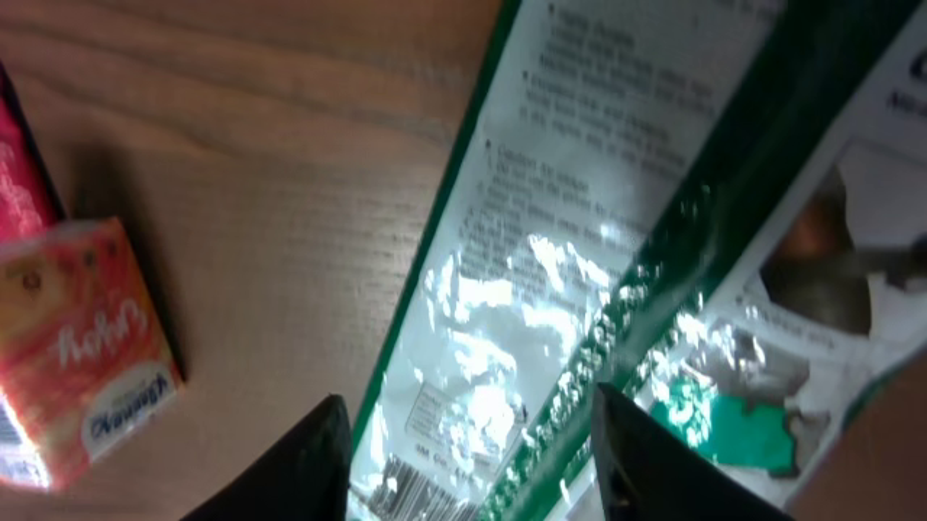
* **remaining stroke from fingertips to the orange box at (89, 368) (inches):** 1.9
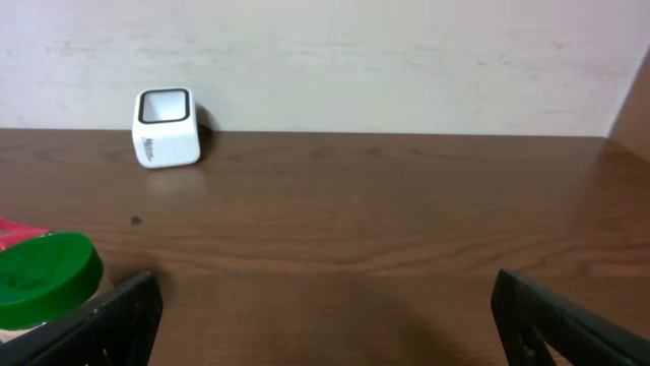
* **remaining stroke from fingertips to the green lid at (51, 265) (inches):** 3.8
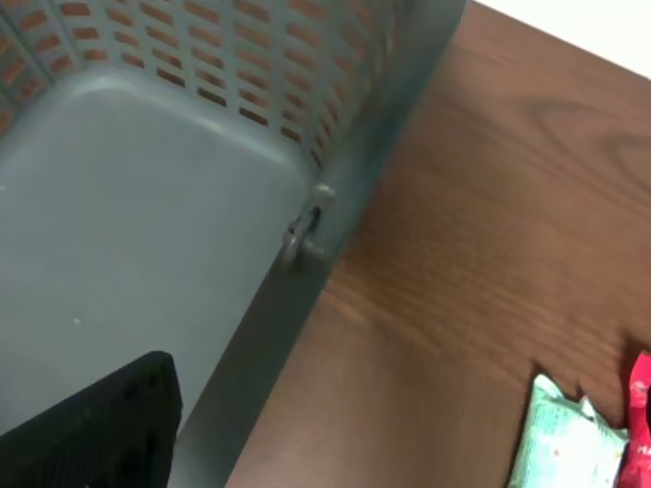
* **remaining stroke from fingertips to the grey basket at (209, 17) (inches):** 11.9
